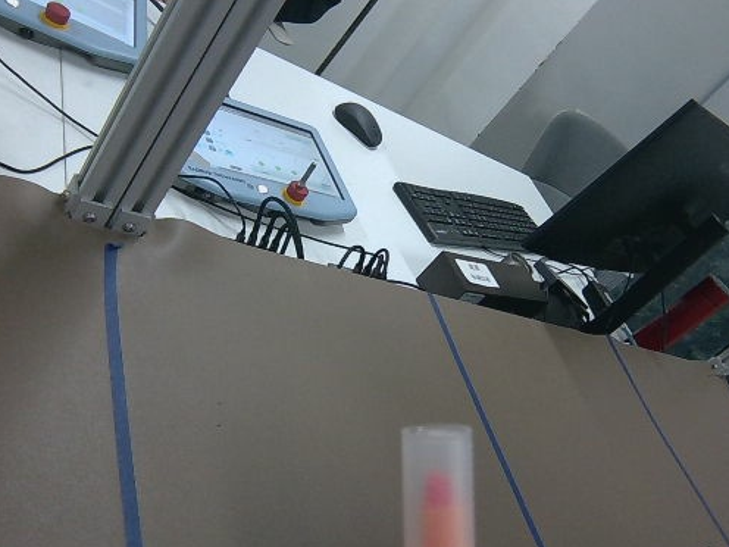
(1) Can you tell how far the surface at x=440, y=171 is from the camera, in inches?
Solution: Around 56.4 in
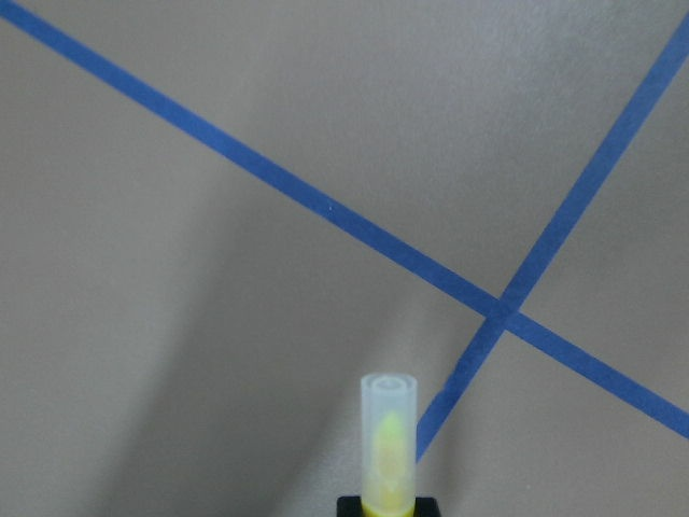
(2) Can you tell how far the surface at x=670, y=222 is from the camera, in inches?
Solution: Around 8.5 in
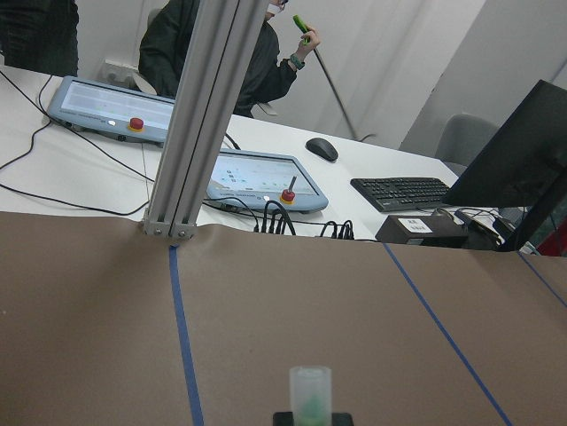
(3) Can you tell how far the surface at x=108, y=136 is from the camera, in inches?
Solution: Around 35.6 in
